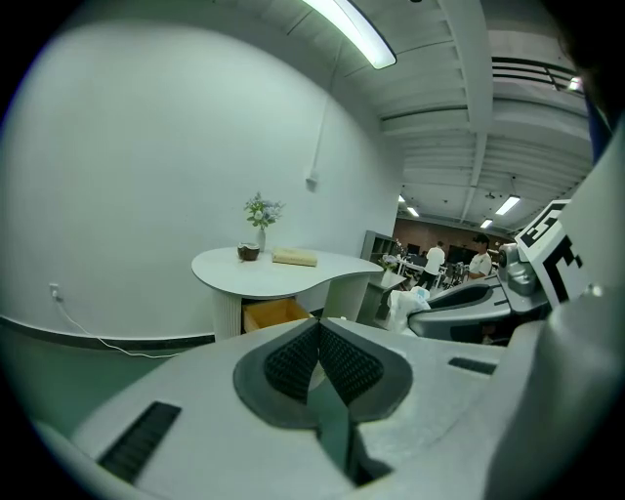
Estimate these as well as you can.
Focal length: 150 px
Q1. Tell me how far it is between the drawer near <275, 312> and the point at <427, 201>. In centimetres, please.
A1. Around 515.0 centimetres.

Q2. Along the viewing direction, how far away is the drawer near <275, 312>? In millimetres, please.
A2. I'd estimate 611 millimetres.

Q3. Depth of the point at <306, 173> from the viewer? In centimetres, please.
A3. 105.2 centimetres or so.

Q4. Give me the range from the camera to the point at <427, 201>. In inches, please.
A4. It's about 149.6 inches away.

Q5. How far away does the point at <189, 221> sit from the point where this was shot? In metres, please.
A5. 0.658 metres, roughly.

